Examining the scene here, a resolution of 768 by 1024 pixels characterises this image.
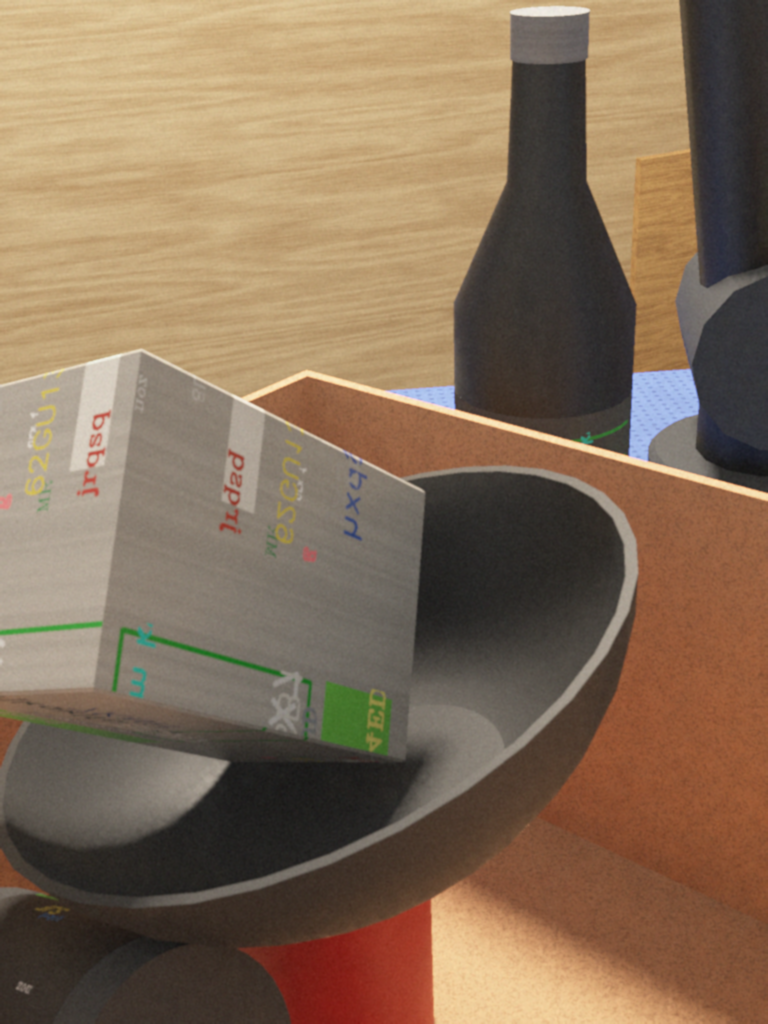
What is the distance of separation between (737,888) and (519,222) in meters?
0.265

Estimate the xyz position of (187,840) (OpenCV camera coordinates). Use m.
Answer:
(-0.055, 0.091, 0.374)

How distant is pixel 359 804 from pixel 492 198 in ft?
8.709

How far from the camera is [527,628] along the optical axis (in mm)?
388

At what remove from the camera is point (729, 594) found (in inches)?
17.67

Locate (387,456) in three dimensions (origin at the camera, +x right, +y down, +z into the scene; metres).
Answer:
(0.001, -0.022, 0.529)

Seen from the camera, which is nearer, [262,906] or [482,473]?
[262,906]

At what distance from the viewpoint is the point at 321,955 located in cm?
39.5

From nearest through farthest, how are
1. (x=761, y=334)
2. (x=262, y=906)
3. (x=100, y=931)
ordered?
1. (x=262, y=906)
2. (x=100, y=931)
3. (x=761, y=334)

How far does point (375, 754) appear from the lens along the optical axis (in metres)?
0.355

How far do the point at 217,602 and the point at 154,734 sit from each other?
0.179 ft

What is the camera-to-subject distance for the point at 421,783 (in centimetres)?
36.5

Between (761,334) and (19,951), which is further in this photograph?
(761,334)

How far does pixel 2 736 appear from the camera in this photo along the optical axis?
466 millimetres

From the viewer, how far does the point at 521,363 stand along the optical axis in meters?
0.536

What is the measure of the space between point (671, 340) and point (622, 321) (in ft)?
6.022

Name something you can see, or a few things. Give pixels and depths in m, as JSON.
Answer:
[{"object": "box", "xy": [200, 572], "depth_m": 0.309}]

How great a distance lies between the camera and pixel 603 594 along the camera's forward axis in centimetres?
35.5
